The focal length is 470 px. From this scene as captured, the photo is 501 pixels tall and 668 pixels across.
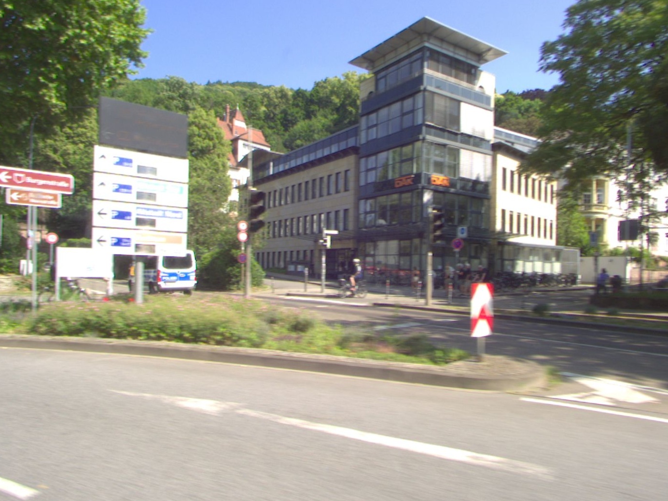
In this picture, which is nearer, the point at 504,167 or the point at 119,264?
the point at 504,167

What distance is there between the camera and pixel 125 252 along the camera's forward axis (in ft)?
35.8

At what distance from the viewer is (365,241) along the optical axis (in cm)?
3800

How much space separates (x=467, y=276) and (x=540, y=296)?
5722 millimetres

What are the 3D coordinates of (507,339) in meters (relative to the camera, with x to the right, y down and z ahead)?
(3.93, 1.92, 10.70)

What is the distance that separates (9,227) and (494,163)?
5733cm

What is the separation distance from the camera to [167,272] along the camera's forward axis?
73.8 feet

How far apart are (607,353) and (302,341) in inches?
229

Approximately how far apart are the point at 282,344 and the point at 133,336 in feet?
9.32

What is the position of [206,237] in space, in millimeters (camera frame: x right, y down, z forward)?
(-9692, -976, 36036)

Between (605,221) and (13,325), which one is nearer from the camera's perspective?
(13,325)

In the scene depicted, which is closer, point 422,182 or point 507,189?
point 422,182

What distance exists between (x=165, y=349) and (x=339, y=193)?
35.4 meters

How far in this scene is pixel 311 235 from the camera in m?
46.8

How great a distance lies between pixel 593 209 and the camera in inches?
2026

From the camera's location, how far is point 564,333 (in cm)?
1180

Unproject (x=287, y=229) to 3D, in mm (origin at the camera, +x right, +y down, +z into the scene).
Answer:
(-4975, -2137, 51375)

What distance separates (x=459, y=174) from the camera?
129 ft

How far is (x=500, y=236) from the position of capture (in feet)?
125

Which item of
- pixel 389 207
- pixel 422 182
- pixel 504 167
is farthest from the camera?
pixel 504 167

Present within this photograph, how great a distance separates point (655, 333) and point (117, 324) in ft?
40.8

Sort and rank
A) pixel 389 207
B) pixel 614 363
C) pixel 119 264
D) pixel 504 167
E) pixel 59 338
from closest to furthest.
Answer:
pixel 614 363
pixel 59 338
pixel 389 207
pixel 504 167
pixel 119 264

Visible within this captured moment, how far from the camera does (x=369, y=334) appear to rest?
8.86 m
